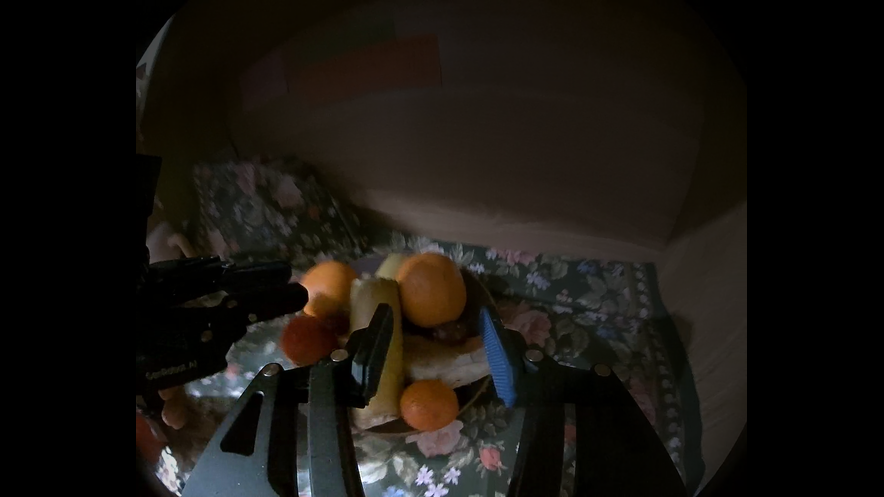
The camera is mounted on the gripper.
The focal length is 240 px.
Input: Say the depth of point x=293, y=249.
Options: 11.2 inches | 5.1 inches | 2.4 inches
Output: 11.2 inches
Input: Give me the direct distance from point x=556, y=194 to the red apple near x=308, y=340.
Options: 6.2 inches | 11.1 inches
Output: 11.1 inches
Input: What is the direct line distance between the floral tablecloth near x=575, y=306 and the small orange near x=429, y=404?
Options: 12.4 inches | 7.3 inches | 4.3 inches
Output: 7.3 inches
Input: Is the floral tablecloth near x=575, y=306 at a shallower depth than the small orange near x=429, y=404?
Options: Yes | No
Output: No
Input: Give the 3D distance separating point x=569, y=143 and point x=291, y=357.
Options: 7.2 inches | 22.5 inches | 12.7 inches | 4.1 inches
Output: 12.7 inches
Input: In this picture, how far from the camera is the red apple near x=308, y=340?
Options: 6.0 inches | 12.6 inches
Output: 6.0 inches
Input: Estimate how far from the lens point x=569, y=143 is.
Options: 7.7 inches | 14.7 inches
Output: 7.7 inches
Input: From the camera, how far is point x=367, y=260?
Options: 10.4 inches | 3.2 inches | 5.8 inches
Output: 10.4 inches
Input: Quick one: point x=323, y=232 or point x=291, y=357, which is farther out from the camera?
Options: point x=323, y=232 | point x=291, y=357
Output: point x=323, y=232
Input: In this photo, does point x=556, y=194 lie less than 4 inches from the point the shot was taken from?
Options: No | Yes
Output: No
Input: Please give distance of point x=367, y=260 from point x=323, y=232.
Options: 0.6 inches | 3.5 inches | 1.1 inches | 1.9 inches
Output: 3.5 inches
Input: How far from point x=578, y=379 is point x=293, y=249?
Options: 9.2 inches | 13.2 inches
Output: 13.2 inches
